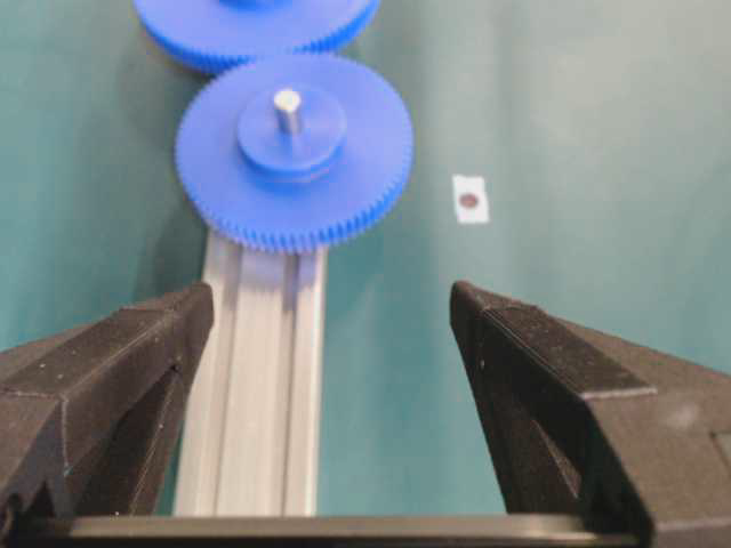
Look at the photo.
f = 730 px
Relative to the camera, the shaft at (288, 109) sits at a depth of 34.8 centimetres.
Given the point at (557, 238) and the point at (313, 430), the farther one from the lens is the point at (557, 238).
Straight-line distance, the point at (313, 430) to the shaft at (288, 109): 15.3 centimetres.
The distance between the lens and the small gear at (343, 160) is 36.5 centimetres.
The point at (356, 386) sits 36.6 centimetres from the camera.
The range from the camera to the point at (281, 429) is 33.9 centimetres.
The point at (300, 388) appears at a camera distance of 34.5 centimetres.
